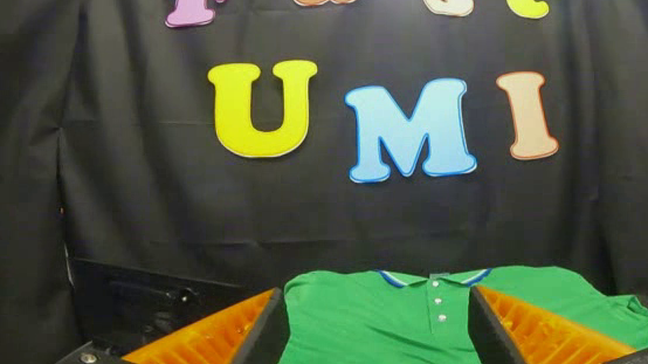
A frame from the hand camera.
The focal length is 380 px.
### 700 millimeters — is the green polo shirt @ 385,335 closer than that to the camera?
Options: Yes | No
Yes

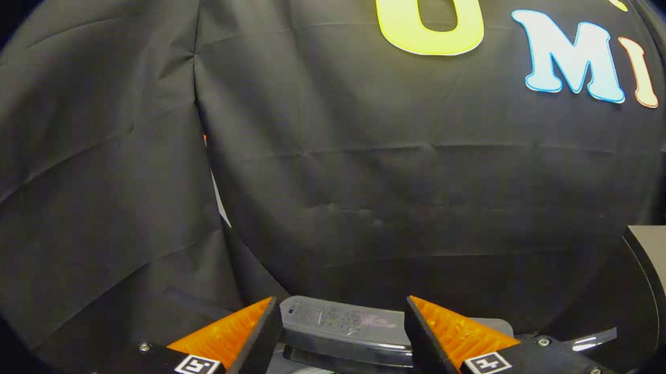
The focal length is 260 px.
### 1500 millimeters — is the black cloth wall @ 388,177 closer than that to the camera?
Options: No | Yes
Yes

